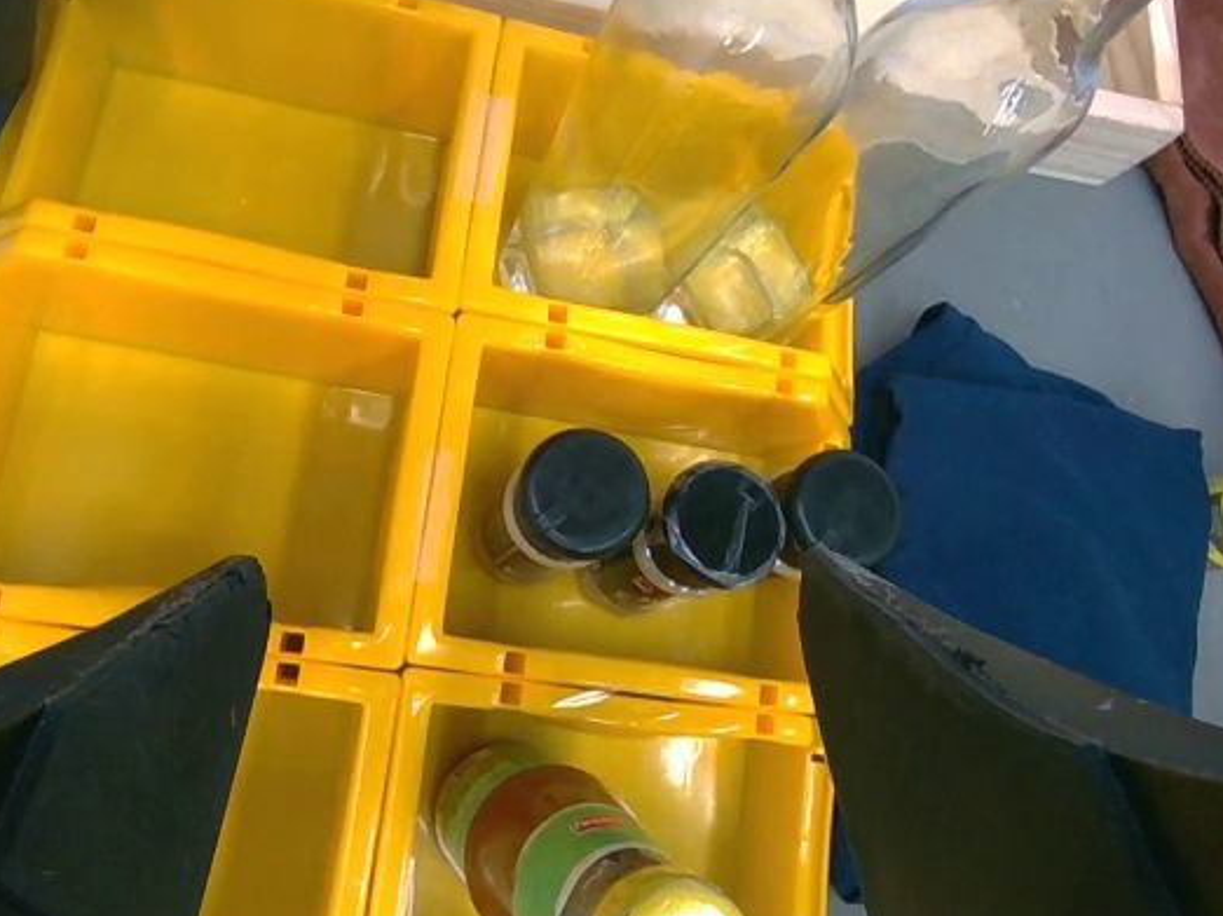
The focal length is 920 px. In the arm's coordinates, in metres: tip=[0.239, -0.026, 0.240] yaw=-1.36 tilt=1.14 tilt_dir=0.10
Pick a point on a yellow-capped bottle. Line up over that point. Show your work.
Yellow-capped bottle: at (561, 870)
Going straight down, the gripper lands at: (419, 632)
Error right in the image ≈ 0.026 m
Error up in the image ≈ -0.059 m
Image right, in the arm's axes = (cos(yaw), sin(yaw)) = (cos(-1.36), sin(-1.36)) = (0.209, -0.978)
Image up, in the arm's axes = (-sin(yaw), cos(yaw)) = (0.978, 0.209)
Move = error right × image right + error up × image up = 0.026 × (0.209, -0.978) + (-0.059) × (0.978, 0.209) = (-0.052, -0.038) m
New position = tip + move = (0.239, -0.026) + (-0.052, -0.038) = (0.187, -0.064) m
Distance to move = √((-0.052)² + (-0.038)²) = 0.064 m
Lined up already (within 0.02 m)? 0.064 ≥ 0.02, so no
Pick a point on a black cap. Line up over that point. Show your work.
Black cap: at (582, 490)
Going straight down, the gripper lands at: (419, 632)
Error right in the image ≈ 0.045 m
Error up in the image ≈ 0.042 m
Image right, in the arm's axes = (cos(yaw), sin(yaw)) = (cos(-1.36), sin(-1.36)) = (0.209, -0.978)
Image up, in the arm's axes = (-sin(yaw), cos(yaw)) = (0.978, 0.209)
Move = error right × image right + error up × image up = 0.045 × (0.209, -0.978) + 0.042 × (0.978, 0.209) = (0.050, -0.035) m
New position = tip + move = (0.239, -0.026) + (0.050, -0.035) = (0.289, -0.061) m
Distance to move = √(0.050² + (-0.035)²) = 0.061 m
Lined up already (within 0.02 m)? 0.061 ≥ 0.02, so no
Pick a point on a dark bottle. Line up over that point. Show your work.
Dark bottle: at (711, 542)
Going straight down, the gripper lands at: (419, 632)
Error right in the image ≈ 0.085 m
Error up in the image ≈ 0.027 m
Image right, in the arm's axes = (cos(yaw), sin(yaw)) = (cos(-1.36), sin(-1.36)) = (0.209, -0.978)
Image up, in the arm's axes = (-sin(yaw), cos(yaw)) = (0.978, 0.209)
Move = error right × image right + error up × image up = 0.085 × (0.209, -0.978) + 0.027 × (0.978, 0.209) = (0.044, -0.077) m
New position = tip + move = (0.239, -0.026) + (0.044, -0.077) = (0.283, -0.103) m
Distance to move = √(0.044² + (-0.077)²) = 0.089 m
Lined up already (within 0.02 m)? 0.089 ≥ 0.02, so no
